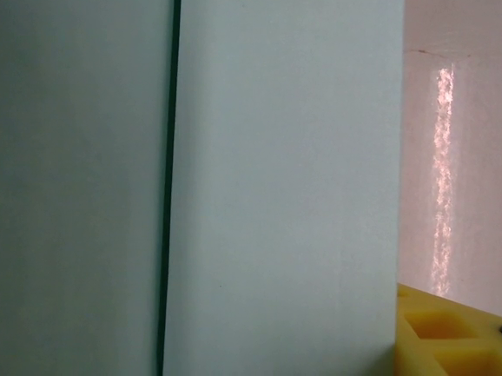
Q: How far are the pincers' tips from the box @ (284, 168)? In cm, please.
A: 4.6cm.
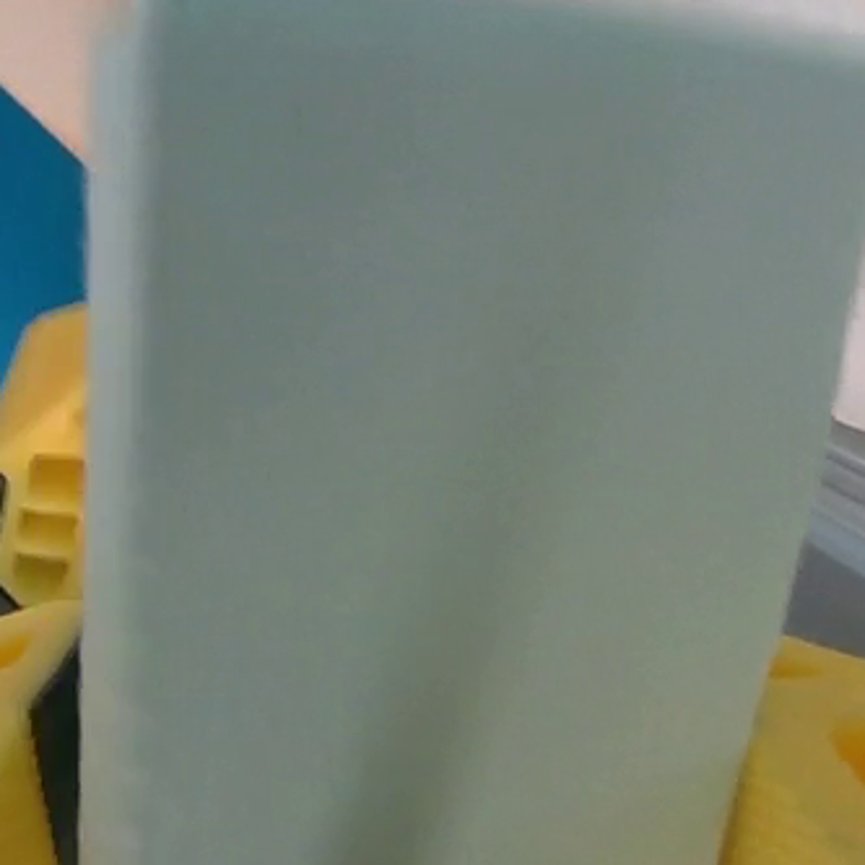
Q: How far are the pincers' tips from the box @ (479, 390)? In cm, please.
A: 4.9cm.
